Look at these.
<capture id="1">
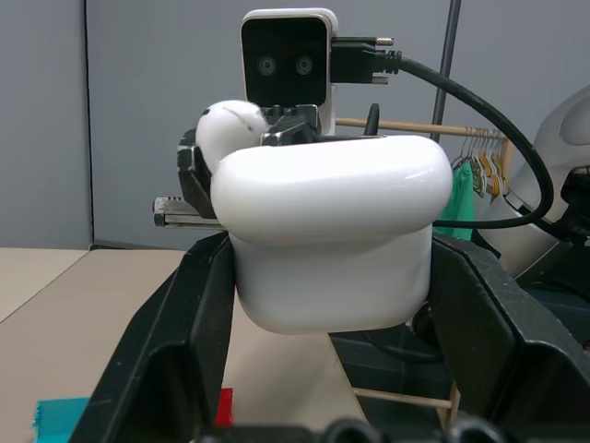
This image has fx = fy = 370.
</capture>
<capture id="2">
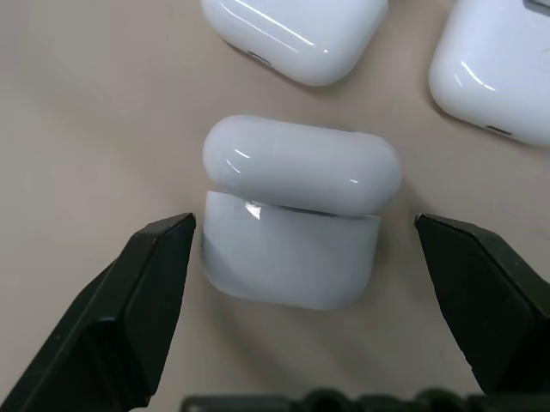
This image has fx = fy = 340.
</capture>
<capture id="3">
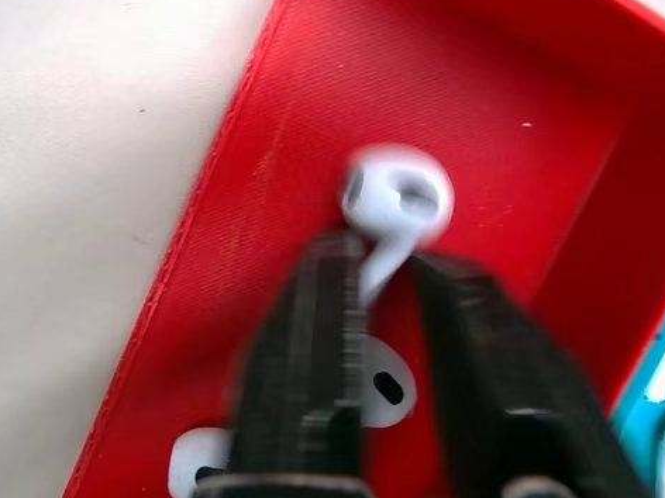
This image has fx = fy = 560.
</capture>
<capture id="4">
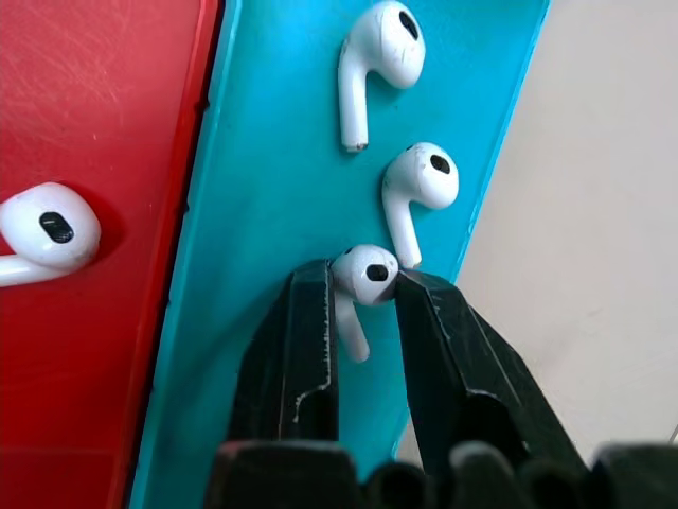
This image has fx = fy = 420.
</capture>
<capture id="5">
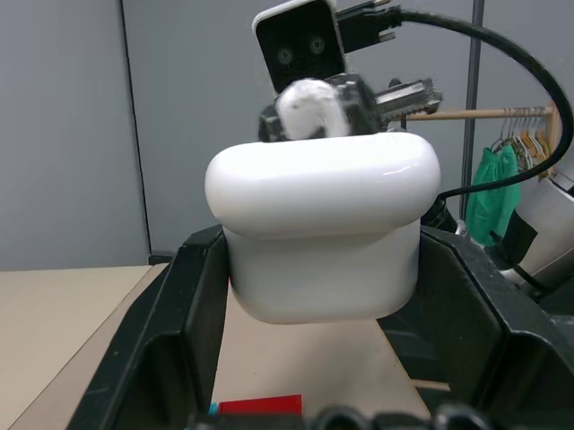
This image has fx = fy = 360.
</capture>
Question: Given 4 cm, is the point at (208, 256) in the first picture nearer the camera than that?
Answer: no

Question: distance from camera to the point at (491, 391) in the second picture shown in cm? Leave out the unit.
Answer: 6.6

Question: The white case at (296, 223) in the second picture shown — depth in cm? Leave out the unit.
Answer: 8.8

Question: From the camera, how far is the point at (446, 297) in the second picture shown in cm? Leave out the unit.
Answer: 8.3

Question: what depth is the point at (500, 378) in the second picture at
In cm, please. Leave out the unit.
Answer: 6.5

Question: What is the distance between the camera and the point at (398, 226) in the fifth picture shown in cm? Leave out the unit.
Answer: 7.8

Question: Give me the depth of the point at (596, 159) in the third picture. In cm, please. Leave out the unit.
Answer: 11.1

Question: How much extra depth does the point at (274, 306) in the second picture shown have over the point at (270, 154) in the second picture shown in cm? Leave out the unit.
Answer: 2.4

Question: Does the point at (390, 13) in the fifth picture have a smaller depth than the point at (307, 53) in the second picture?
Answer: no

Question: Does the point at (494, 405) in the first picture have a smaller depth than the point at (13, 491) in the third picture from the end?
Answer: yes

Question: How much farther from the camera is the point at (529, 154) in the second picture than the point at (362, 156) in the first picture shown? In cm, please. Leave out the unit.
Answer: 3.1

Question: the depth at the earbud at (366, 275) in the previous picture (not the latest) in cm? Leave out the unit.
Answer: 9.2

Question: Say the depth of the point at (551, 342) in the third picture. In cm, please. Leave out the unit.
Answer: 7.1

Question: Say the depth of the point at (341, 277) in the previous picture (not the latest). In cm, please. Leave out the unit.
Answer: 9.3

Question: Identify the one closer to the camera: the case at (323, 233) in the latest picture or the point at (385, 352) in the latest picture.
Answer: case at (323, 233) in the latest picture

